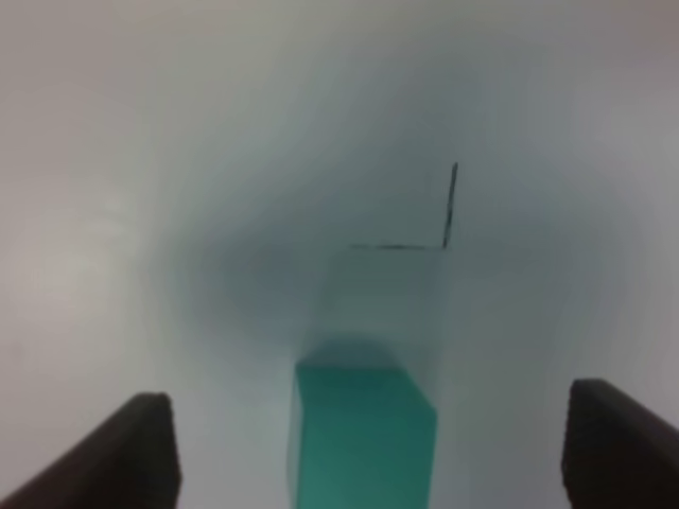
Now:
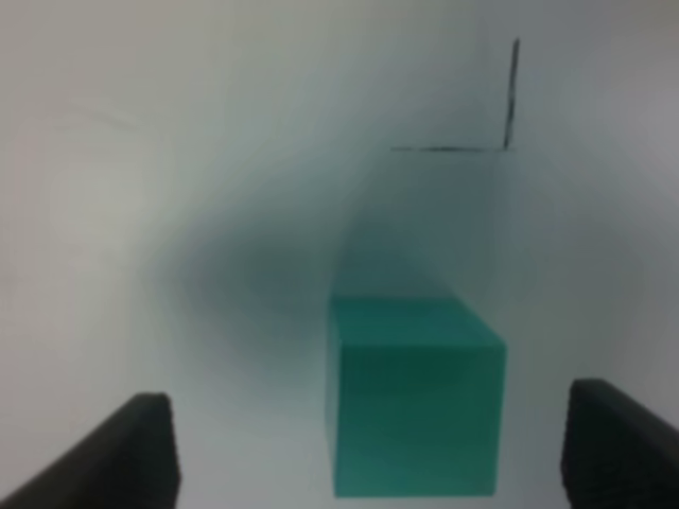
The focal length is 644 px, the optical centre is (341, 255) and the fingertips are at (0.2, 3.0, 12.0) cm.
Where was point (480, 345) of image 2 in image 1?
[416, 412]
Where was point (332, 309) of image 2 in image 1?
[297, 375]
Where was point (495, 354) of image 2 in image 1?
[429, 419]
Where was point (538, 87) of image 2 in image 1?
[471, 201]
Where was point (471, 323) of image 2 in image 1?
[411, 393]
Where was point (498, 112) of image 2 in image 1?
[438, 219]
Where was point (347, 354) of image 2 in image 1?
[310, 419]
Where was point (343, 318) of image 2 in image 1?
[306, 385]
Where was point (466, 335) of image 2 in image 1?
[405, 403]
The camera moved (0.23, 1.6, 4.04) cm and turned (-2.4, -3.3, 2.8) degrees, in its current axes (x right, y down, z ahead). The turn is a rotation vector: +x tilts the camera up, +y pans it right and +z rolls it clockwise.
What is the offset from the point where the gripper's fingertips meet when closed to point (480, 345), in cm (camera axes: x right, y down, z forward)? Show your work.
Match in image 1: (416, 412)
Lens distortion: small
Without the rotation = (416, 412) rotated by (2.4, 3.3, -2.8) degrees = (460, 380)
Parallax in y = 380 - 345 = 35 px
Pixels from centre = 380 - 255 = 125 px
Depth = (focal length * move down - pixels from centre * move ahead) / parallax = (644 * 1.6 - 125 * 4.04) / 35 = (1030.4 - 505) / 35 = 525.4 / 35 = 15.0 cm
Right of the camera = (x - centre x) * depth / focal length = (480 - 341) * 15.0 / 644 = 3.2 cm
Down from the camera = (y - centre y) * depth / focal length = (345 - 255) * 15.0 / 644 = 2.1 cm
From the fingertips = (right, down, depth) - fingertips = (3.2, 2.1, 15.0) - (0.2, 3.0, 12.0) = (3.0, -0.9, 3.0) cm
Is that point where the fingertips would close? no
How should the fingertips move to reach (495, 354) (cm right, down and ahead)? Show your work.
Match in image 1: (429, 419)
Lens distortion: small
Without the rotation = (429, 419) rotated by (2.4, 3.3, -2.8) degrees = (473, 387)
Parallax in y = 387 - 354 = 33 px
Pixels from centre = 387 - 255 = 132 px
Depth = (focal length * move down - pixels from centre * move ahead) / parallax = (644 * 1.6 - 132 * 4.04) / 33 = (1030.4 - 533.28) / 33 = 497.12 / 33 = 15.1 cm
Right of the camera = (x - centre x) * depth / focal length = (495 - 341) * 15.1 / 644 = 3.6 cm
Down from the camera = (y - centre y) * depth / focal length = (354 - 255) * 15.1 / 644 = 2.3 cm
From the fingertips = (right, down, depth) - fingertips = (3.6, 2.3, 15.1) - (0.2, 3.0, 12.0) = (3.4, -0.7, 3.1) cm
Is that point where the fingertips would close? no
